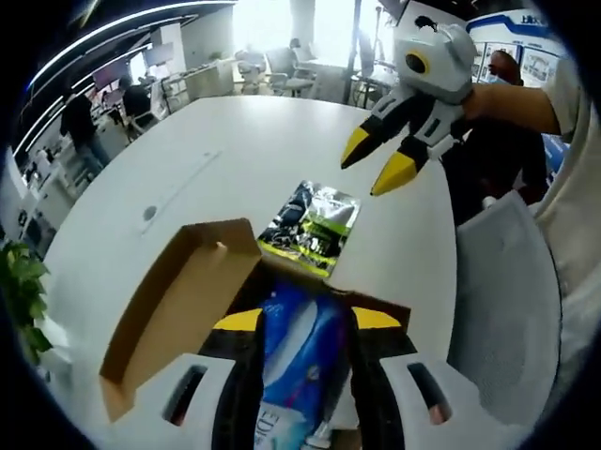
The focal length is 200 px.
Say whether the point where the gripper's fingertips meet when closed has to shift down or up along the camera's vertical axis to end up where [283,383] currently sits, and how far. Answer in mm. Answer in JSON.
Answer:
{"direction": "down", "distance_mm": 80}

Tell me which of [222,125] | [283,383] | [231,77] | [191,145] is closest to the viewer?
[283,383]

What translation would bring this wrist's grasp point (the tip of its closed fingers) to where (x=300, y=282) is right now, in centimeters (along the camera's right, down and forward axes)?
(-0.4, 0.7, 6.4)

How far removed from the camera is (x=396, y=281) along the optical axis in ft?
0.853

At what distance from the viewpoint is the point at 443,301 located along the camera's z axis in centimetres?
23.4

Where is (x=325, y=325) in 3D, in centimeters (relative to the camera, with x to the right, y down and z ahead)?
(1.6, 9.1, 15.9)

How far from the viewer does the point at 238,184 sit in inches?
14.92

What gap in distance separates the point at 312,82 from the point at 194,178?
2505 mm

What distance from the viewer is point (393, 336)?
71 millimetres

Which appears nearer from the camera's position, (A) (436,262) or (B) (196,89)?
(A) (436,262)

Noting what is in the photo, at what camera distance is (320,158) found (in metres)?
0.431

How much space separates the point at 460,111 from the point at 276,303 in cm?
26.6

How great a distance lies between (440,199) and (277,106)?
62.9cm

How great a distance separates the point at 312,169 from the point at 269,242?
19.3 cm

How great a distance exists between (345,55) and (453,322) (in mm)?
3815

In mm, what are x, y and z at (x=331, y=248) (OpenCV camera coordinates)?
(35, 38, 292)

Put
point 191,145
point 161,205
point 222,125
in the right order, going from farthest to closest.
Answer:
point 222,125 > point 191,145 > point 161,205

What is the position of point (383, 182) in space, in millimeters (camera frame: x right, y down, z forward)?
(67, -36, 164)

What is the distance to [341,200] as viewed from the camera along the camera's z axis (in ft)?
1.161

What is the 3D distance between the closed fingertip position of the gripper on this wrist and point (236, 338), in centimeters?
5.9

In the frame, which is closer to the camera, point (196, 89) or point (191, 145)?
point (191, 145)

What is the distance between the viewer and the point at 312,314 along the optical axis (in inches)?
6.68

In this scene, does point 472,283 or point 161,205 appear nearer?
point 472,283

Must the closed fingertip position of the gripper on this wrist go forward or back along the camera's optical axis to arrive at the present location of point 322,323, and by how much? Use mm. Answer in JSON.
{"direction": "forward", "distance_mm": 36}

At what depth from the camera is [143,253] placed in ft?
0.897

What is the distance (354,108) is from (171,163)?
25.87 inches

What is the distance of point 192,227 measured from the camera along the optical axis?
24.3cm
